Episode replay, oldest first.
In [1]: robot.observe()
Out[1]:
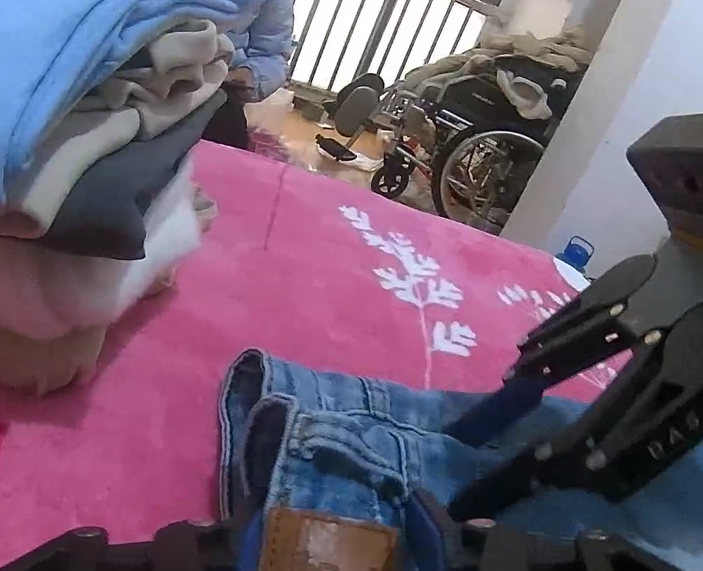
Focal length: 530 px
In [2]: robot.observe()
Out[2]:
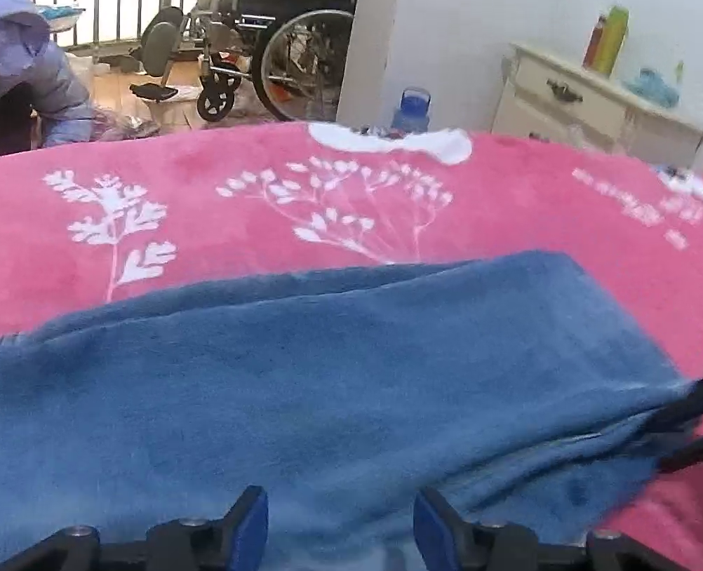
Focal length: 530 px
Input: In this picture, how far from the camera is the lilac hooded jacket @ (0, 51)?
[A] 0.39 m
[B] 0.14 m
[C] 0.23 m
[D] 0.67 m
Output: D
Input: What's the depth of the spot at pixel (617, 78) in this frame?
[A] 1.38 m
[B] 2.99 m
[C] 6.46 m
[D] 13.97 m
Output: A
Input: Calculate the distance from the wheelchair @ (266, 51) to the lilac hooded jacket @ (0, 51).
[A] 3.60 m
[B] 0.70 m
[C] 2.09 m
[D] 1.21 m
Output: D
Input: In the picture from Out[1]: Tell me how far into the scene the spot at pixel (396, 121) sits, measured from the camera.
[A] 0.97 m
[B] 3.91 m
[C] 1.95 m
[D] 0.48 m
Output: C
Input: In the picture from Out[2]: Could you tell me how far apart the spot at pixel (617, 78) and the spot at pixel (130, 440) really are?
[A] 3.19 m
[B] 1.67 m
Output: B
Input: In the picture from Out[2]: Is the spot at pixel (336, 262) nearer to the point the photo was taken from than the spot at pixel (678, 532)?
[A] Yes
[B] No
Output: B
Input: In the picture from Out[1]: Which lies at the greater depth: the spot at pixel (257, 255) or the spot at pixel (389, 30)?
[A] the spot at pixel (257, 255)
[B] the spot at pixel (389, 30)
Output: B
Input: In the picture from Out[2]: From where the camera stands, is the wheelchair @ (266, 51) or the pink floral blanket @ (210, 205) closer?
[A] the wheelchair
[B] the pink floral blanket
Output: B
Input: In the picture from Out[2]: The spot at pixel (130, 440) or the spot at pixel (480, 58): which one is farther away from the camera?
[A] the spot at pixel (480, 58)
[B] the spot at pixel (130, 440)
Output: A
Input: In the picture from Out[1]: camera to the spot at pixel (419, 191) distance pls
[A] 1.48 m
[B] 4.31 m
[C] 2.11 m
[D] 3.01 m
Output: C
